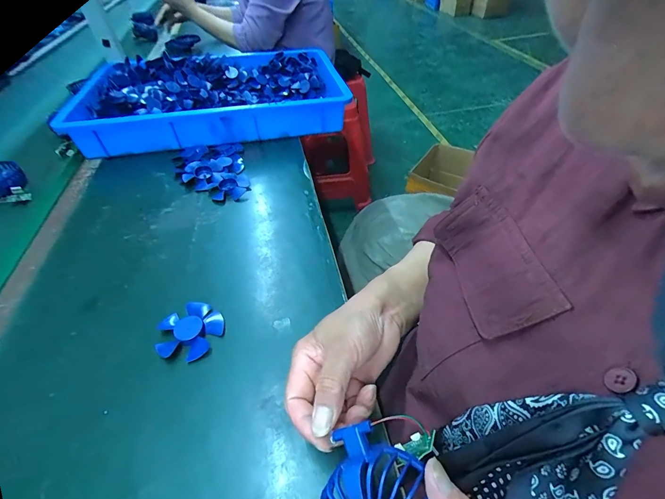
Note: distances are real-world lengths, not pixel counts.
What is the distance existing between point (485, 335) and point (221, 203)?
46.2 centimetres

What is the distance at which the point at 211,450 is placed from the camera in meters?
0.29

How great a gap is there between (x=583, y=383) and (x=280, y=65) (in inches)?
35.10

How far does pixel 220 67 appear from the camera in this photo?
837 millimetres

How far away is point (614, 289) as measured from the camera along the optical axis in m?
0.17

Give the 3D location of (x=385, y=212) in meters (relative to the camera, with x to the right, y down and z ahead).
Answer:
(0.163, -0.113, 0.997)

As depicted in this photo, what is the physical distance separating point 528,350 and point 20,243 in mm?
814

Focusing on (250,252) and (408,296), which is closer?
(408,296)

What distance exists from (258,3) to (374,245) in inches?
32.05

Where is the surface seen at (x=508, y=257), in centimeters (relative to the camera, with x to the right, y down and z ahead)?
(11.6, 0.5, 21.2)

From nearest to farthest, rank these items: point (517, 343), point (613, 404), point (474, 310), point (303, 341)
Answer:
point (613, 404) → point (517, 343) → point (474, 310) → point (303, 341)

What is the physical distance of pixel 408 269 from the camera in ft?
1.08

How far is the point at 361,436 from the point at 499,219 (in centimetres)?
18.1

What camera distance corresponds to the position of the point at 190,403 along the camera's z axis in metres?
0.32

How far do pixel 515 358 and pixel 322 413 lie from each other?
133mm

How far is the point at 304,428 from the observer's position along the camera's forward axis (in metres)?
0.23

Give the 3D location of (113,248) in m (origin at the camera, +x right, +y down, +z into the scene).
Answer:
(-0.323, -0.002, 0.475)

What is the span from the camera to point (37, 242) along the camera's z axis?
1.611 ft

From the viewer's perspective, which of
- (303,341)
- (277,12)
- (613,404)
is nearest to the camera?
(613,404)

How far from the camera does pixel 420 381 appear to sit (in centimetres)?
24.6

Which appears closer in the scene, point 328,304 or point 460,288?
point 460,288

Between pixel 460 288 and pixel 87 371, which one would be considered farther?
pixel 87 371

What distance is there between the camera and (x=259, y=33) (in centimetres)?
97.9
